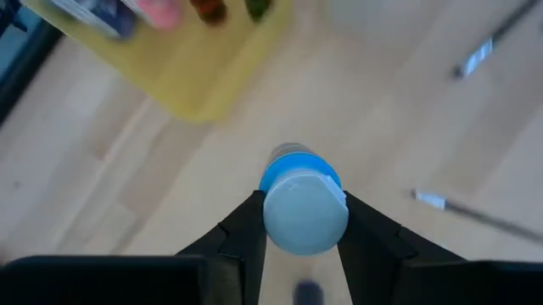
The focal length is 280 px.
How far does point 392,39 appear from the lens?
31.1cm

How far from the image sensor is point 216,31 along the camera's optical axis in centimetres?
33.4

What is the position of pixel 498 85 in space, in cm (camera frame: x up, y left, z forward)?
(7.5, -24.4, 29.5)

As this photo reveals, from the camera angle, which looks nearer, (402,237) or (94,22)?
(402,237)

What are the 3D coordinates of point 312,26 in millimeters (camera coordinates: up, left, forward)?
(152, -45, 322)

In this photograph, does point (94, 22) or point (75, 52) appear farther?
point (75, 52)

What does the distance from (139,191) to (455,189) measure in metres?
0.36

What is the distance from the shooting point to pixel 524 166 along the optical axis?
28.8cm

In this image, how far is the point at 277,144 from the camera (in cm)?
32.0

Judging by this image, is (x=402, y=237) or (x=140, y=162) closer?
(x=402, y=237)

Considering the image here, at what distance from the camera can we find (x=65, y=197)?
0.35 m

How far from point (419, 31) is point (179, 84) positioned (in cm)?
28.7

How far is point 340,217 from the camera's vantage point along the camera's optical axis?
8.9 cm

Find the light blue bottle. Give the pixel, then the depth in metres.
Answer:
[305, 203], 0.086 metres

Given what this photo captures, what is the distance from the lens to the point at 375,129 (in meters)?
0.31

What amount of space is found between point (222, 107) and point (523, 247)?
357 millimetres

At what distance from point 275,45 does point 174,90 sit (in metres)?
0.14

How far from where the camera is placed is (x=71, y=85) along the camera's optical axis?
354mm
